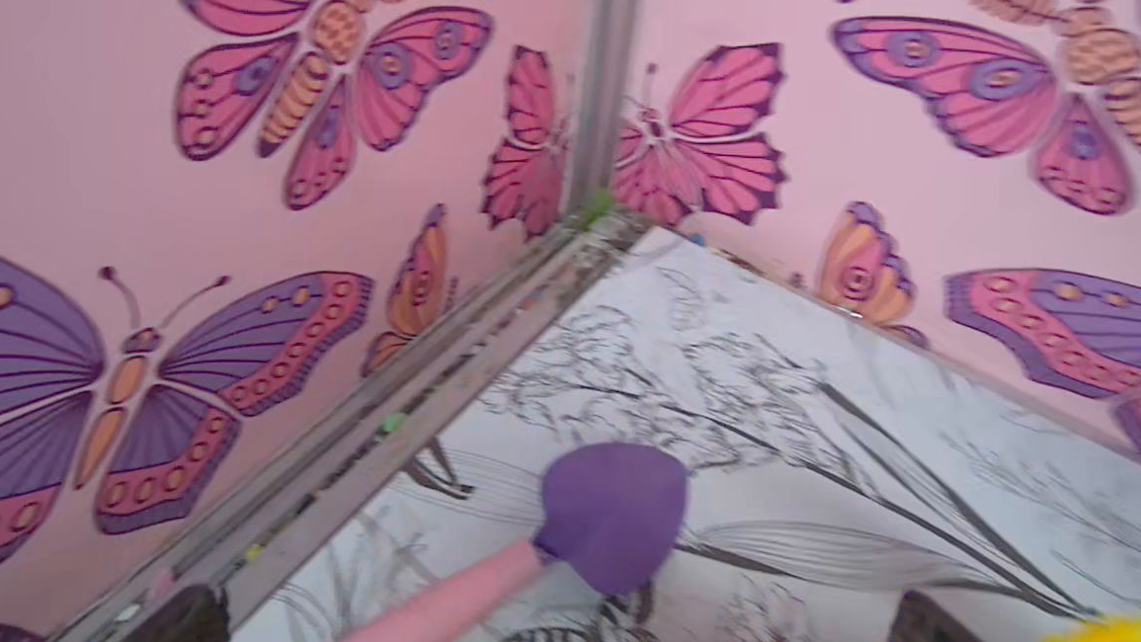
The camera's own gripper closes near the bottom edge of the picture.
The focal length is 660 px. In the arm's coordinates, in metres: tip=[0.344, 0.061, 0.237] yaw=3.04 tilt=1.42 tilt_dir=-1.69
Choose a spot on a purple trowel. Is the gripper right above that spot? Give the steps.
Purple trowel: at (609, 534)
Spot straight below the gripper: below the image
Gap right in the image ~ 0.051 m
Gap up in the image ~ 0.154 m
Image right, in the arm's axes = (cos(yaw), sin(yaw)) = (cos(3.04), sin(3.04)) = (-0.995, 0.101)
Image up, in the arm's axes = (-sin(yaw), cos(yaw)) = (-0.101, -0.995)
Move = gap right * image right + gap up * image up = 0.051 * (-0.995, 0.101) + 0.154 * (-0.101, -0.995) = (-0.066, -0.148) m
Target = tip + move = (0.344, 0.061) + (-0.066, -0.148) = (0.278, -0.087) m
Distance to move = sqrt((-0.066)**2 + (-0.148)**2) = 0.162 m
Lined up (within 0.02 m)? 0.162 >= 0.02, so no
